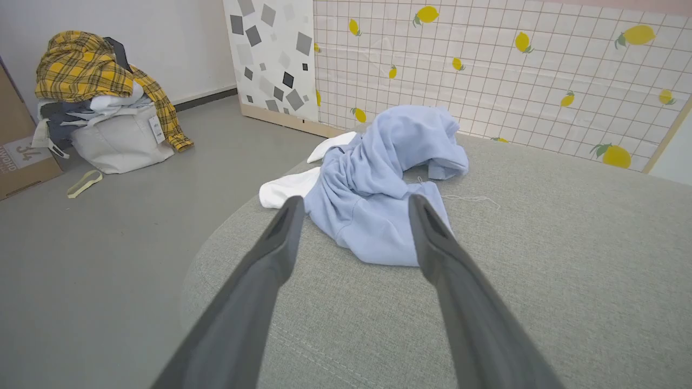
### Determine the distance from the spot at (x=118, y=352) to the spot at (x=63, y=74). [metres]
0.915 m

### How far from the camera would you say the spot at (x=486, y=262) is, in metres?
0.262 m

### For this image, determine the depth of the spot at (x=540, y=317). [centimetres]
21.8 cm

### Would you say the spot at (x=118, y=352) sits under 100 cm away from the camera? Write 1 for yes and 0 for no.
1

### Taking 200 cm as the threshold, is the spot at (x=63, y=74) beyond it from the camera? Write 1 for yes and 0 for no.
0

